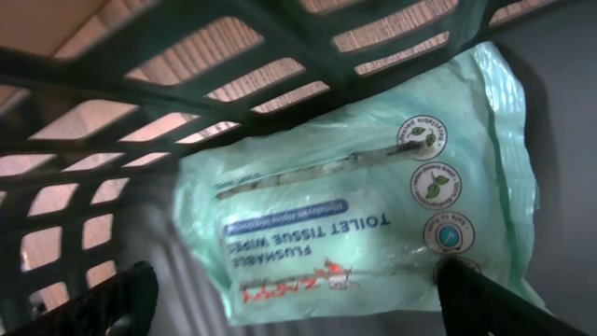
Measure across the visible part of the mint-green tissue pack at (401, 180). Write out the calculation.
Physical span ≈ 13.3 cm
Endpoints: (175, 195), (531, 173)
Span in the image = sqrt((531 - 175)^2 + (195 - 173)^2) = 357 px
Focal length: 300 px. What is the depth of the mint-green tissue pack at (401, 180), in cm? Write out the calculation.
Depth = focal length * physical span / span in the image = 300 * 13.3 / 357 = 11.2 cm
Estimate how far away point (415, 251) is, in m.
0.097
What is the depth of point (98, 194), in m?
0.143
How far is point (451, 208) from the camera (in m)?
0.092
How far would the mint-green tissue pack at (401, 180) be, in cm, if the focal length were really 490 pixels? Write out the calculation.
Depth = focal length * physical span / span in the image = 490 * 13.3 / 357 = 18.3 cm
